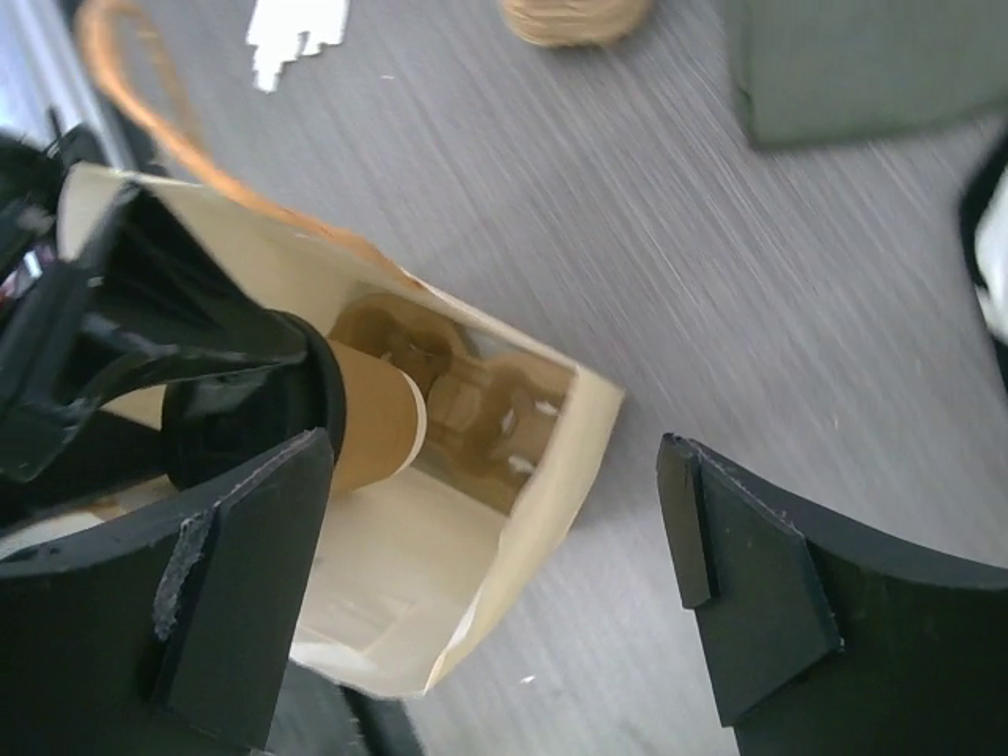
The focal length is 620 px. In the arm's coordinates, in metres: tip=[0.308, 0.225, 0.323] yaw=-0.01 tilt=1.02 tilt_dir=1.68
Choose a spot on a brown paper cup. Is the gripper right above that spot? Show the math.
Brown paper cup: at (370, 418)
Spot straight below the gripper: (583, 458)
Offset right in the picture ≈ -0.079 m
Offset up in the picture ≈ 0.016 m
Picture right, in the arm's axes = (cos(yaw), sin(yaw)) = (cos(-0.01), sin(-0.01)) = (1.000, -0.010)
Picture up, in the arm's axes = (-sin(yaw), cos(yaw)) = (0.010, 1.000)
Move = offset right * picture right + offset up * picture up = -0.079 * (1.000, -0.010) + 0.016 * (0.010, 1.000) = (-0.079, 0.017) m
Target = tip + move = (0.308, 0.225) + (-0.079, 0.017) = (0.229, 0.242) m
Distance to move = sqrt((-0.079)^2 + 0.017^2) = 0.081 m
Lined up (within 0.02 m)? 0.081 >= 0.02, so no
